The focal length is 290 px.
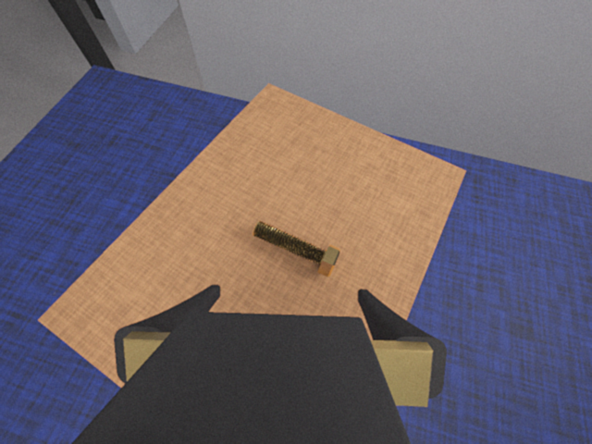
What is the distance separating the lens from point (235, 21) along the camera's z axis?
64.0cm

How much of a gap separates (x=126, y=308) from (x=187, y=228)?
0.104 meters

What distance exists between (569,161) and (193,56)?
1.965m

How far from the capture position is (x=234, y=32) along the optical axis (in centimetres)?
66.3

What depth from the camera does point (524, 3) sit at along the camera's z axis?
1.561ft

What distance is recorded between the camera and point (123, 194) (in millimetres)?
358

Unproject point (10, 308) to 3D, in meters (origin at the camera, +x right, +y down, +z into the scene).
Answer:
(-0.294, 0.089, 0.294)

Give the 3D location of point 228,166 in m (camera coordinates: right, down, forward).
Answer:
(-0.090, -0.074, 0.382)

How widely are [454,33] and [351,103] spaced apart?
0.258 m

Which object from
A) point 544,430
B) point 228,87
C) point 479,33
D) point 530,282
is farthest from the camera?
point 228,87

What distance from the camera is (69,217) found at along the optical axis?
34.2cm

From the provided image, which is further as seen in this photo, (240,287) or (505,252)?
(505,252)

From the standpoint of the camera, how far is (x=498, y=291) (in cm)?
31.8

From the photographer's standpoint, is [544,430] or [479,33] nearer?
[544,430]

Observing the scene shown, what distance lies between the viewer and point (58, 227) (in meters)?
0.336

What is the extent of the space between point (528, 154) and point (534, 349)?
24.68 inches

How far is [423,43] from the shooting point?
570 mm
